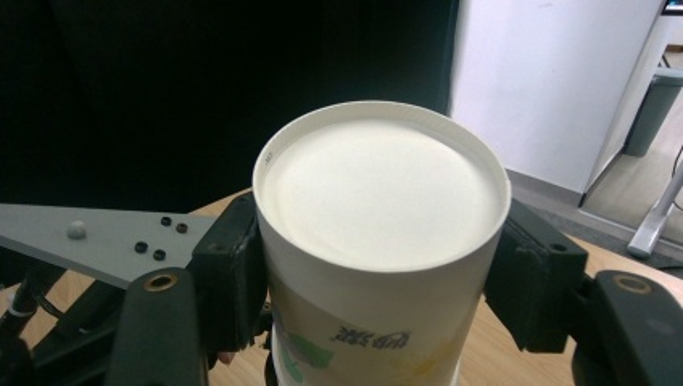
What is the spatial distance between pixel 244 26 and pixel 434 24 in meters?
0.886

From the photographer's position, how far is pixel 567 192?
63.18 inches

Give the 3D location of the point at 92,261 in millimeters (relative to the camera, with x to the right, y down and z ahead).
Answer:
(-83, 23, 116)

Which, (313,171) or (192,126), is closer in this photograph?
(313,171)

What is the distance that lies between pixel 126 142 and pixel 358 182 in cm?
118.0

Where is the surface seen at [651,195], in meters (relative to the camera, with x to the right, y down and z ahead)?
(1.491, 0.014, 1.667)

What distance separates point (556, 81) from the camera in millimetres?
1479

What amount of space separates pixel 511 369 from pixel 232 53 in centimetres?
117.2

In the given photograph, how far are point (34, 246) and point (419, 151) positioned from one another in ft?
0.400

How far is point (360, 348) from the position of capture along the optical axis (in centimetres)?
7.2

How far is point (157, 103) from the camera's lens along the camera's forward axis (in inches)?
41.93

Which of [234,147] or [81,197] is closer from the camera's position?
[81,197]

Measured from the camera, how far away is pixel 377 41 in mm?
1482

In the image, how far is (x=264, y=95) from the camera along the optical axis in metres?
1.304

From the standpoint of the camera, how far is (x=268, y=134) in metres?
1.378

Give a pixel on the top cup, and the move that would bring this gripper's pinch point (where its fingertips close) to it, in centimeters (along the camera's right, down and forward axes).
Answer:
(384, 242), offset (0.0, 0.3, -4.4)

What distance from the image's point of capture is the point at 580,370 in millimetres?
66
